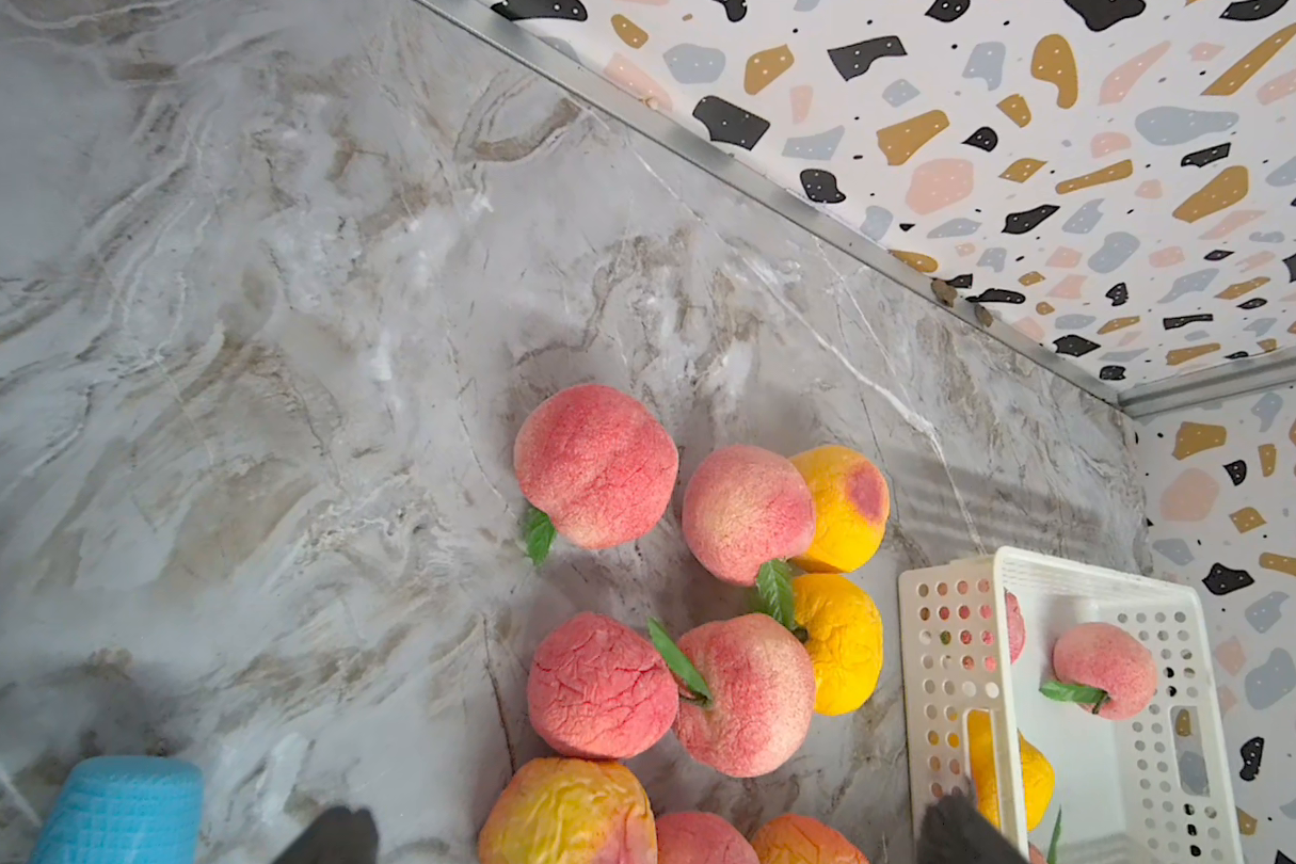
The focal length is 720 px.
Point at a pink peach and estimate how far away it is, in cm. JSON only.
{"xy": [749, 513], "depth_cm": 36.2}
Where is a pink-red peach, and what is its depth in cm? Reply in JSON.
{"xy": [592, 454], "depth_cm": 31.5}
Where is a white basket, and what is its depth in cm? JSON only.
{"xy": [1147, 846], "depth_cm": 62.1}
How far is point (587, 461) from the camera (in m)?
0.32
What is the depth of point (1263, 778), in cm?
72.3
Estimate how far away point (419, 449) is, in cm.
33.0
